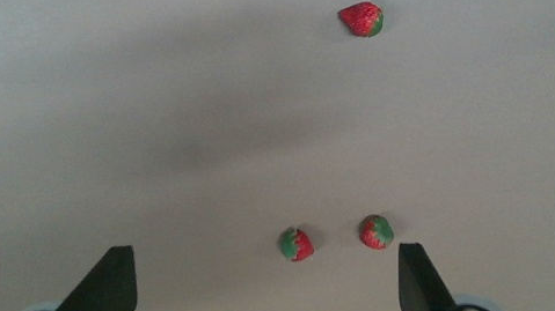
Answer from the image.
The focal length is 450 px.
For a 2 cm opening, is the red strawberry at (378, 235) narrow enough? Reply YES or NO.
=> NO
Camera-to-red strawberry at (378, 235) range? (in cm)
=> 46.2 cm
